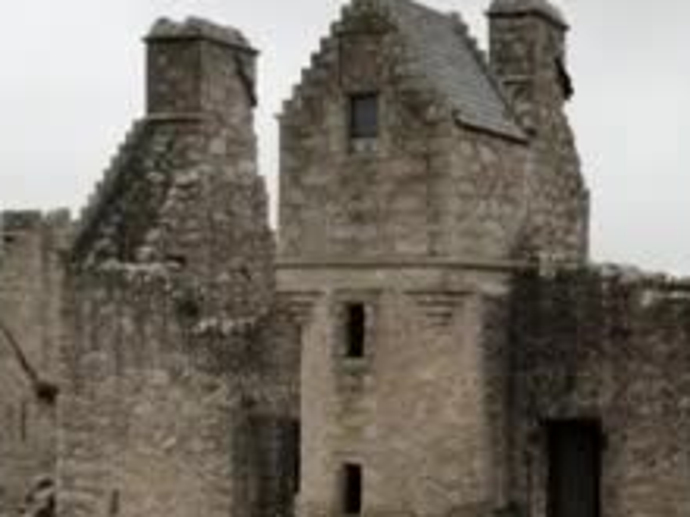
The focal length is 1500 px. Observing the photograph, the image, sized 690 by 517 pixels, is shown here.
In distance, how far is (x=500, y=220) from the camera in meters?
15.0

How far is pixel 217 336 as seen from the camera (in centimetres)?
1805

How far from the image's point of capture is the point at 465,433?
47.9 ft

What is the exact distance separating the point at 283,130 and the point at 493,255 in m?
2.44

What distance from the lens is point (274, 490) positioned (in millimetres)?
17789

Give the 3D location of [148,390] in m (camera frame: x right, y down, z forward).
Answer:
(-2.34, 1.59, 18.53)

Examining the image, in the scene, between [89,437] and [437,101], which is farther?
[89,437]

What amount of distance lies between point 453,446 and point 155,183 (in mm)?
7122

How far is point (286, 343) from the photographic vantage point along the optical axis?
17.6 meters

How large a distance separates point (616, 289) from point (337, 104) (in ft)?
11.0

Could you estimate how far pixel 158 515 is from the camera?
18.4m

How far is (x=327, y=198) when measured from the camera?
14903mm

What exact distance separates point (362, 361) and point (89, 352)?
5.28 meters

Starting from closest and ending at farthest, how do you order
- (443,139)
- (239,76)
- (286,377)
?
1. (443,139)
2. (286,377)
3. (239,76)

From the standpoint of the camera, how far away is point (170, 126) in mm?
20350

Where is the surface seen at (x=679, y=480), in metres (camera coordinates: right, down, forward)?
(3.30, 2.21, 14.60)

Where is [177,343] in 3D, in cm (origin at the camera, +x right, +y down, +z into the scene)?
(-198, 101, 1830)

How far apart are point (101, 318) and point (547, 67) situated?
6243 mm

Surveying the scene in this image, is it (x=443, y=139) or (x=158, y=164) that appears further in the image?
(x=158, y=164)

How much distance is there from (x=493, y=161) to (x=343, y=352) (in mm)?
2436

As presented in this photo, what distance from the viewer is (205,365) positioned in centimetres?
1813

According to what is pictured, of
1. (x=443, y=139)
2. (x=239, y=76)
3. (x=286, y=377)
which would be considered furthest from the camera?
(x=239, y=76)

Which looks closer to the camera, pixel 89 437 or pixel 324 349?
pixel 324 349
